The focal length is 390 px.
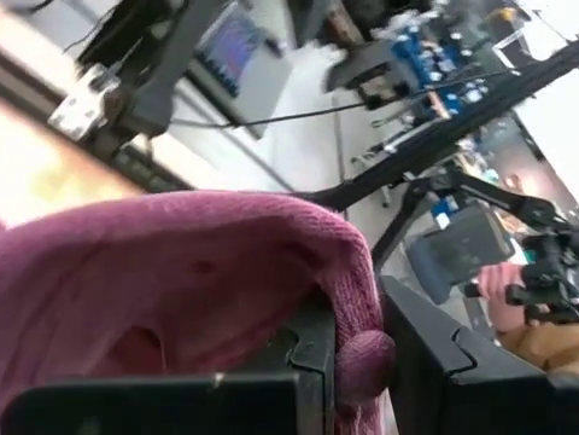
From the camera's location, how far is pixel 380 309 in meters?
0.10

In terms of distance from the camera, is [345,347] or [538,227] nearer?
[345,347]

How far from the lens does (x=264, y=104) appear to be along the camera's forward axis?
3.760ft

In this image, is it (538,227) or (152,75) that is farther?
(538,227)

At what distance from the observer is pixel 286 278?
12.5 cm

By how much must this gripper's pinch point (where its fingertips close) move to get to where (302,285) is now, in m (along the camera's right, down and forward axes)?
(-0.014, 0.001, 0.015)

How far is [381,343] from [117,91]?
0.66 metres

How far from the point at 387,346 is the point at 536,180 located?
5758mm

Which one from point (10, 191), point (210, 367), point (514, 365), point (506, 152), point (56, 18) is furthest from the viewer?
point (506, 152)

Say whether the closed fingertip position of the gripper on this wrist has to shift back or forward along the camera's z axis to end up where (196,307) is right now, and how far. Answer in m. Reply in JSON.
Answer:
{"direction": "forward", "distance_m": 0.036}

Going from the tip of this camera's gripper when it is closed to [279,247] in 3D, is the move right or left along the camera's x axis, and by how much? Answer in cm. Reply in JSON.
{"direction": "left", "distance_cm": 2.1}

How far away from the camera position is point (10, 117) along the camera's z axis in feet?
1.99

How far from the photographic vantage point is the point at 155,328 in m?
0.15

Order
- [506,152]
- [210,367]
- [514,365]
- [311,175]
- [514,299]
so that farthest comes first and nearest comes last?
[506,152] → [311,175] → [514,299] → [210,367] → [514,365]

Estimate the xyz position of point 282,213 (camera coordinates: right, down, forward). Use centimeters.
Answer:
(-0.2, -0.1, 10.8)

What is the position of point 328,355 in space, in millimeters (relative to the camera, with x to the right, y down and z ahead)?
(7, 23, 65)

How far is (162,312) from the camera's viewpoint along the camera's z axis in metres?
0.15

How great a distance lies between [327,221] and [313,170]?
342.2 cm

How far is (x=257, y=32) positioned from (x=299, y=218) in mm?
1388

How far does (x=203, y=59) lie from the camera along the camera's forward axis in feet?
3.20

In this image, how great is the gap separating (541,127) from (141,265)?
592.2 cm

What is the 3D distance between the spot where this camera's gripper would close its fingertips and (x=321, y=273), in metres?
0.01

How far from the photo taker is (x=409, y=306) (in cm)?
8.2

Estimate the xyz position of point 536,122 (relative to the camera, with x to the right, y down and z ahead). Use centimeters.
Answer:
(325.9, -125.2, 490.8)

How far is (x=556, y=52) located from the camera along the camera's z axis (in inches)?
21.39

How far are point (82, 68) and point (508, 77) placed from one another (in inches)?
29.63
